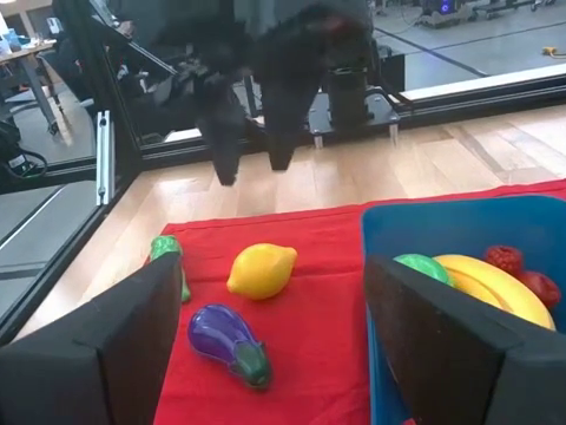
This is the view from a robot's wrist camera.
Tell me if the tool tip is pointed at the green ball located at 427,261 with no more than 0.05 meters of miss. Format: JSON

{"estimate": false}

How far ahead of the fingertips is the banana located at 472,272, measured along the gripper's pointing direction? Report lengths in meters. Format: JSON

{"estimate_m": 0.119}

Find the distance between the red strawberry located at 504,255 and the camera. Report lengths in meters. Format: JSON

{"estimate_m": 0.253}

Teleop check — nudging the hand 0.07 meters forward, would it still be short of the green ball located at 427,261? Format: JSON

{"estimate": true}

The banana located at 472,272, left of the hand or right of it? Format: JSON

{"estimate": "right"}

